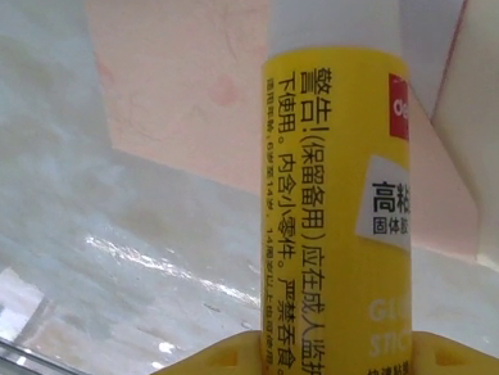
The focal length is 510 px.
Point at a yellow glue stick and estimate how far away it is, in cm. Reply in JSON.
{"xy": [338, 374], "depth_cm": 7.3}
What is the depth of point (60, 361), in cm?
31.7
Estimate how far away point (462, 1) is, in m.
0.093
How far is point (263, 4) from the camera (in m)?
0.108
